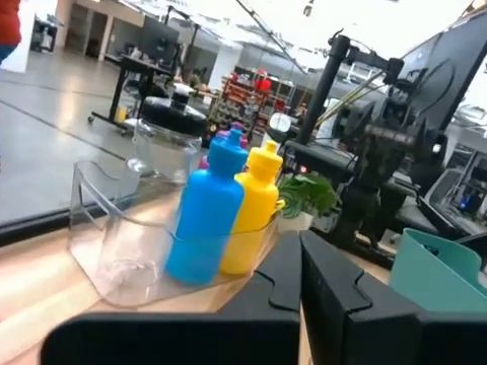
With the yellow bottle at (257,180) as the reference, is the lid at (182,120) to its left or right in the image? Left.
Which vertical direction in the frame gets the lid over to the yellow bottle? Down.
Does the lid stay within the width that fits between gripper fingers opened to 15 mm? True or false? False.
